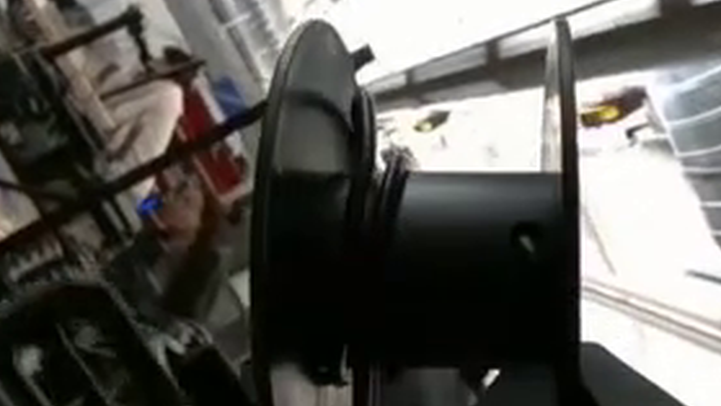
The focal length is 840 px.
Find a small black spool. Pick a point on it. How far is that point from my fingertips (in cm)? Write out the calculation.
Where the fingertips would meet: pixel (550, 383), depth ≈ 11.0 cm
Small black spool: pixel (412, 265), depth ≈ 12.3 cm
Ahead = object depth − fingertip depth = 12.3 − 11.0 = 1.3 cm
Right of the fingertips ≈ -1.9 cm
Down from the fingertips ≈ -1.5 cm
Straight-line distance = √(ahead² + right² + down²) = √(1.3² + (-1.9)² + (-1.5)²) = 2.7 cm
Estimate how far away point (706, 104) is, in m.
2.69
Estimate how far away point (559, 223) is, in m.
0.12
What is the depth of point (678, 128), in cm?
282.1
